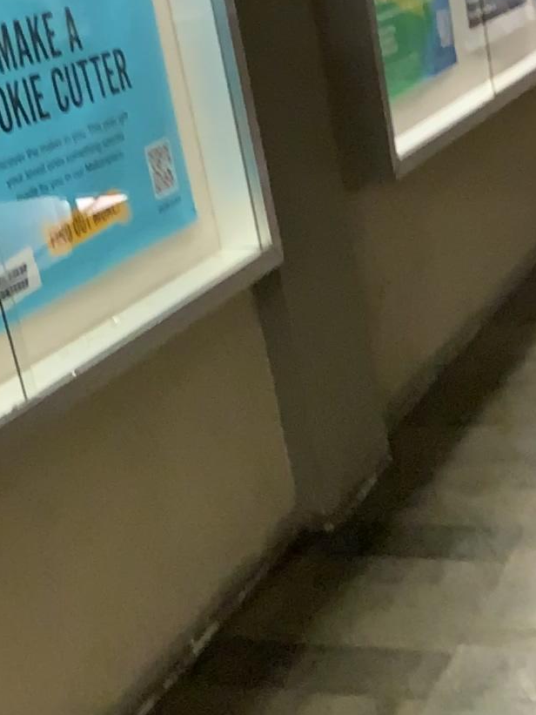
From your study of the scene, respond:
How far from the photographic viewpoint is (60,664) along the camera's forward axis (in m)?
2.55

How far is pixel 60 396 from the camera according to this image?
8.03ft

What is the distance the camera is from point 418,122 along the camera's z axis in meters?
4.11

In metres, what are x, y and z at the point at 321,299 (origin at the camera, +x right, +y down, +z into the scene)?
(0.13, -0.14, 3.38)

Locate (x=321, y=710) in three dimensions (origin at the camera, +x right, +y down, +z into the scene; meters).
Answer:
(0.10, 0.68, 2.65)

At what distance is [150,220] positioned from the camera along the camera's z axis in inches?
111

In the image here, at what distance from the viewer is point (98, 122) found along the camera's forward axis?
8.66ft

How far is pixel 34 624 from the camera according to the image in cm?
248

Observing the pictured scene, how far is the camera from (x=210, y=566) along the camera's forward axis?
3042 millimetres

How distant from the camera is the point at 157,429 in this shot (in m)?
2.86

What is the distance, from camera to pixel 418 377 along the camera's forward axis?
4.13 meters

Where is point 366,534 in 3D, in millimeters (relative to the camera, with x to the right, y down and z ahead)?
(241, 430, 3364)
